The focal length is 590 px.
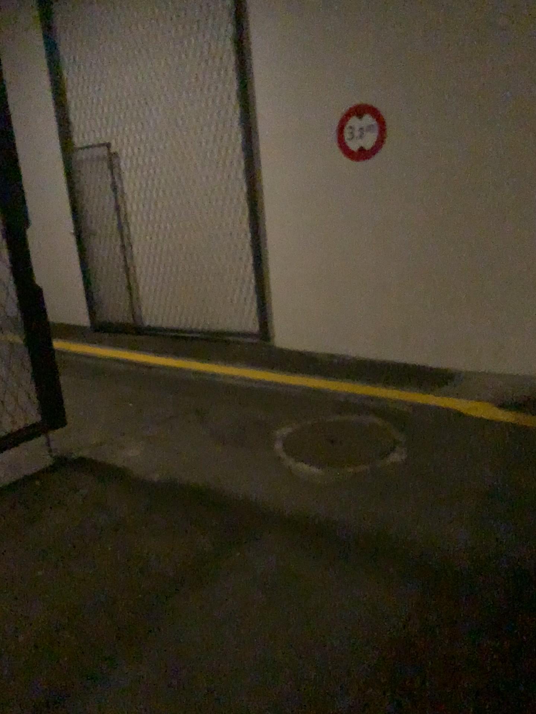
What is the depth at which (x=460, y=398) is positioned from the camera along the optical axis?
3859mm

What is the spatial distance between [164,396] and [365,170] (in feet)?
7.45

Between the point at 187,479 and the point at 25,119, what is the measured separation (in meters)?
2.12

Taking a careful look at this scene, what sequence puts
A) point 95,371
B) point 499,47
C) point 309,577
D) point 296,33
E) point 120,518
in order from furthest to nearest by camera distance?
point 95,371 → point 296,33 → point 499,47 → point 120,518 → point 309,577

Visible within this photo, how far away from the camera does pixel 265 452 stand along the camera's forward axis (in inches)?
132

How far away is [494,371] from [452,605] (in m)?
2.50

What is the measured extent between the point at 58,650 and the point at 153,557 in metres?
0.53

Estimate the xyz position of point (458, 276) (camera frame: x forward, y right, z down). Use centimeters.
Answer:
(424, 138, -53)

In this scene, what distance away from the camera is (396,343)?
4637 mm

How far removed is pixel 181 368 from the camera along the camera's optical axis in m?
4.88

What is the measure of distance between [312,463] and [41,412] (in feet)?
5.19

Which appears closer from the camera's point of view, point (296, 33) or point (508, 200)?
point (508, 200)

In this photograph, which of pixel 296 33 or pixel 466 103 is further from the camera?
pixel 296 33

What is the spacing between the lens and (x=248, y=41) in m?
4.68

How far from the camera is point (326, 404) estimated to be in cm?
395

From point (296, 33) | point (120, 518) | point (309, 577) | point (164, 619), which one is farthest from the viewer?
point (296, 33)

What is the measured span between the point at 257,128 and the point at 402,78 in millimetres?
1276

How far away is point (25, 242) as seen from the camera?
10.6 ft

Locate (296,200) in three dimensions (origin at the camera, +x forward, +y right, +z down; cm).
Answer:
(482, 24, -122)

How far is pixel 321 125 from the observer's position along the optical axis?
4523 mm

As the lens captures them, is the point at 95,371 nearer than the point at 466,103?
No

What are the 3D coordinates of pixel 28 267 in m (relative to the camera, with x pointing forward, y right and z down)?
(3.28, -1.34, -0.46)

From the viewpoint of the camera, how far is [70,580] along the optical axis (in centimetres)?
232
